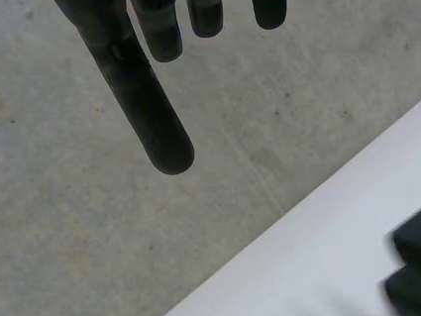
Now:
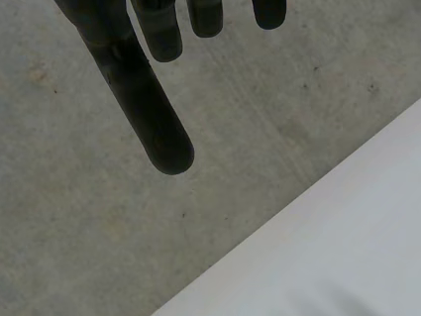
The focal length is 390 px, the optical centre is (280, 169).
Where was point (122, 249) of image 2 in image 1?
[84, 286]
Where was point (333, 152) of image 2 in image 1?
[307, 179]
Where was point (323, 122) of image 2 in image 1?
[296, 149]
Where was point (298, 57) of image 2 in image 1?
[269, 84]
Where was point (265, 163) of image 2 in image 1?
[237, 193]
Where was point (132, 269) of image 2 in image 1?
[94, 308]
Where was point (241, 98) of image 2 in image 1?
[210, 126]
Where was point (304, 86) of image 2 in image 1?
[276, 113]
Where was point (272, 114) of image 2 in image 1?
[244, 141]
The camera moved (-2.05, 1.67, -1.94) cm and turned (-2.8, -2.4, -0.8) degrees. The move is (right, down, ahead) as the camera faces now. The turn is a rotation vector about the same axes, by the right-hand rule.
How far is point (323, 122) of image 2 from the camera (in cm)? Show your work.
In image 1: (296, 149)
Lens distortion: small
With the camera's turn undone = (296, 149) rotated by (2.8, 2.4, 0.8) degrees = (313, 130)
Parallax in x = 313 - 323 = -10 px
Pixels from centre = 313 - 280 = 33 px
Depth = (focal length · move right - pixels from centre · move ahead) / parallax = (390 · (-2.05) - 33 · (-1.94)) / (-10) = (-799.5 - (-64.02)) / (-10) = -735.48 / (-10) = 73.5 cm
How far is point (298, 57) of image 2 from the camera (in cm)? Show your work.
In image 1: (269, 84)
Lens distortion: small
With the camera's turn undone = (269, 84) rotated by (2.8, 2.4, 0.8) degrees = (287, 64)
Parallax in x = 287 - 298 = -11 px
Pixels from centre = 287 - 280 = 7 px
Depth = (focal length · move right - pixels from centre · move ahead) / parallax = (390 · (-2.05) - 7 · (-1.94)) / (-11) = (-799.5 - (-13.58)) / (-11) = -785.92 / (-11) = 71.4 cm
